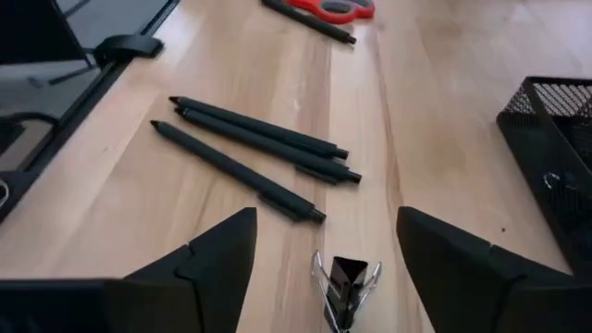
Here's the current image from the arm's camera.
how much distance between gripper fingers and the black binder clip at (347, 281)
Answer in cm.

Close to 3.0 centimeters.

